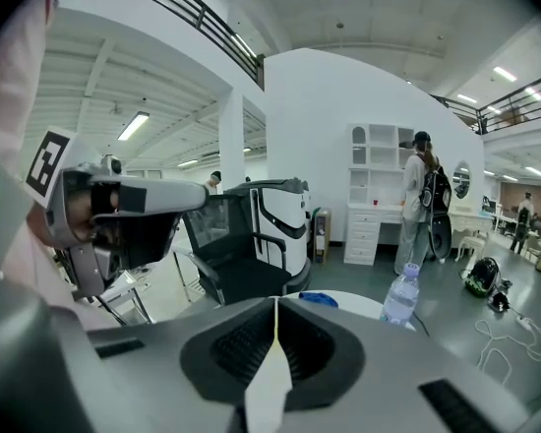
The distance from the camera to point x=361, y=137 exceeds that to point x=249, y=206 by 0.50 m.
Looking through the camera, point x=397, y=186 is about 1.70 m away.
Of point x=168, y=160 and point x=198, y=136, nearest the camera position is point x=198, y=136.
Seen from the camera, point x=311, y=260 lies at a depth of 1.91 m.
The camera is separated from point x=150, y=137 by 2.86 m.
In the real scene, point x=198, y=136 and point x=168, y=160 are separated by 2.55 m, point to point.
